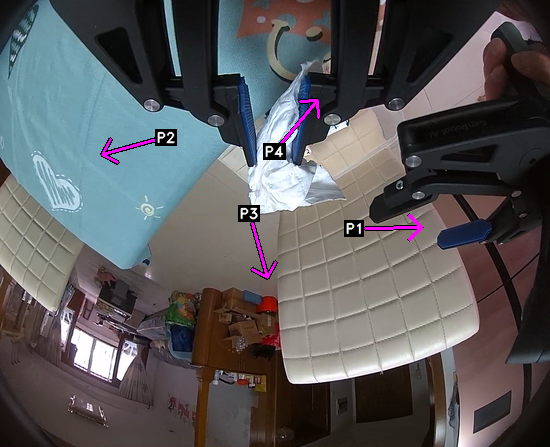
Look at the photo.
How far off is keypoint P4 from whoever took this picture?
The camera is 6.9 cm from keypoint P4.
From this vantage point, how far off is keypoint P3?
190.4 cm.
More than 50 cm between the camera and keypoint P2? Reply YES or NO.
NO
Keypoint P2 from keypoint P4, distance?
Looks like 27.0 cm.
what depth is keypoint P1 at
That's 32.1 cm.
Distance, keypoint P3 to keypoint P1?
Close to 171.9 cm.
